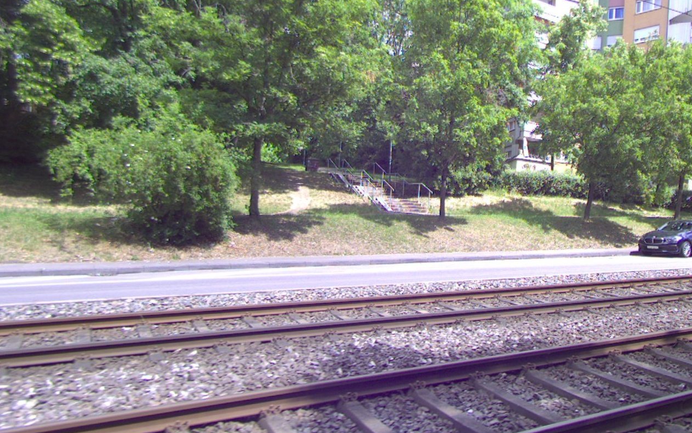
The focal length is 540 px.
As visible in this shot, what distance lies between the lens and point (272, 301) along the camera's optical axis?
26.3 feet

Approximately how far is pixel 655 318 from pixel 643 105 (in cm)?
1743

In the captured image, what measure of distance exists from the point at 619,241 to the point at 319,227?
1396 centimetres

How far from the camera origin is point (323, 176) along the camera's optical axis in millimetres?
31999

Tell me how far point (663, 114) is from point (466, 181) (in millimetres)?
11191

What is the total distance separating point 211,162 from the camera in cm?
1546

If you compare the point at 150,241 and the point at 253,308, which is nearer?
the point at 253,308

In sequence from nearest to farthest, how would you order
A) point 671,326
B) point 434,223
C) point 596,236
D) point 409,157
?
point 671,326
point 434,223
point 596,236
point 409,157

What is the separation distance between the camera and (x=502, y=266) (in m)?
13.7

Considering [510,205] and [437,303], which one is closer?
[437,303]

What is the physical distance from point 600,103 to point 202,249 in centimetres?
1661

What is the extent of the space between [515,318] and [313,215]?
12.5 m

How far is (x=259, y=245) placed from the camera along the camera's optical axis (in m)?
16.5

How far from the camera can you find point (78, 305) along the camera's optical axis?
25.0 feet

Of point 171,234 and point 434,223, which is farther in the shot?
point 434,223

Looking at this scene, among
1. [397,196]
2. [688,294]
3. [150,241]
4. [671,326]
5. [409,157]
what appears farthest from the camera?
[409,157]

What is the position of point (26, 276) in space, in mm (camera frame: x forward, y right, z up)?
(11611, -6305, -1145)

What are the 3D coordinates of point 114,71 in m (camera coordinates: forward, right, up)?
(21.09, -8.46, 5.13)

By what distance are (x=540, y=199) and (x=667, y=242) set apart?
38.8 feet

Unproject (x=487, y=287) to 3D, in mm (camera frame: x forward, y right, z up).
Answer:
(9664, 2585, -1250)

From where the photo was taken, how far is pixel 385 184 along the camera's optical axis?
3293 centimetres

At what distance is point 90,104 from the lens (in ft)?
65.7

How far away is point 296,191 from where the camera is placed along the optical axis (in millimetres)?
27402
